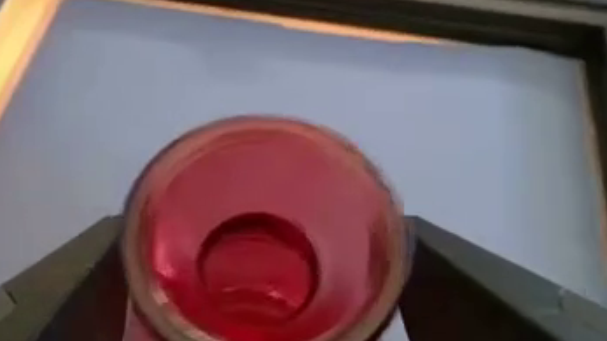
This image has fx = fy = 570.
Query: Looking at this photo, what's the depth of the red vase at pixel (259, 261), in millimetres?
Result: 111
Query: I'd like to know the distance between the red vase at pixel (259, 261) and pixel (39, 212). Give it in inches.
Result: 4
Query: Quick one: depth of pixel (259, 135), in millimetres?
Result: 94
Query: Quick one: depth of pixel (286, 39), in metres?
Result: 0.24
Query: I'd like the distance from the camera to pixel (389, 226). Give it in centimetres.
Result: 9
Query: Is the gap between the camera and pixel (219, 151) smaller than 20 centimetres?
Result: yes
